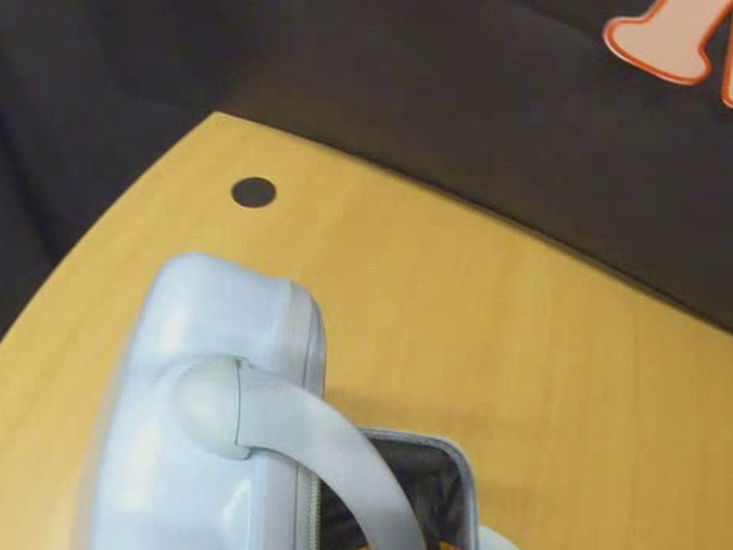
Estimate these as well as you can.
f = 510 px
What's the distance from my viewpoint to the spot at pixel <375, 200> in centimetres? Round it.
~64 cm

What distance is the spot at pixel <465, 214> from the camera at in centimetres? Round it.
~67 cm

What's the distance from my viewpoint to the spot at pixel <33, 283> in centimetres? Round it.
~88 cm

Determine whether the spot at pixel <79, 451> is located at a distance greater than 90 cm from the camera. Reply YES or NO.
NO

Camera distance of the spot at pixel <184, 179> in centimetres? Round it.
~60 cm

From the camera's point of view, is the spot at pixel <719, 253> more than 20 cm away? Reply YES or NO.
YES

